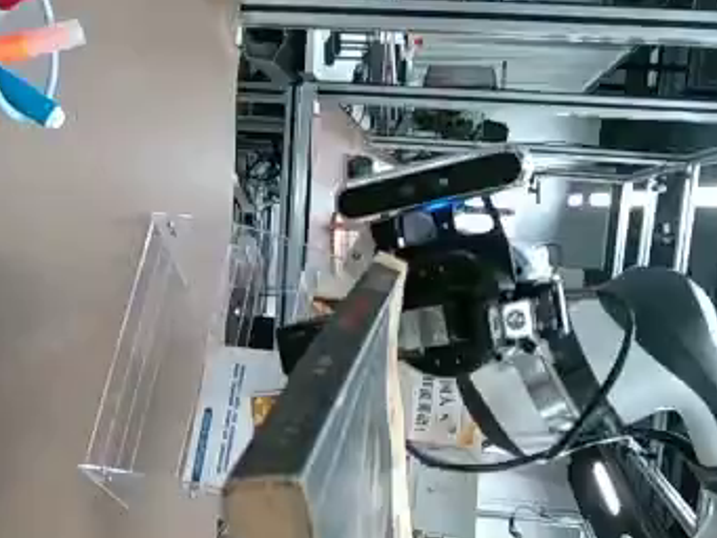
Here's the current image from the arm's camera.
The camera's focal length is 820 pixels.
Where along the depth axis is the book located at x=310, y=515, counting from the camera?
That's 11 cm.

Could you work out the distance between point x=228, y=221 and the book located at x=310, y=515?
Close to 119 cm.

Which is more close to camera, point x=171, y=436 or point x=238, y=402?
Point x=238, y=402 sits closer.

Please tell me the depth of point x=331, y=85 as seen from the camera.
Looks like 197 cm.

Which of point x=11, y=169 and point x=228, y=221 is the camera farther from?
That would be point x=228, y=221.

How far is point x=238, y=402 to point x=83, y=177?
My estimate is 29 cm.

Of point x=3, y=221 and point x=83, y=177, which has the smaller depth?
Point x=3, y=221, it seems.

For the log: distance between point x=11, y=169 and point x=331, y=85?
I get 138 cm.

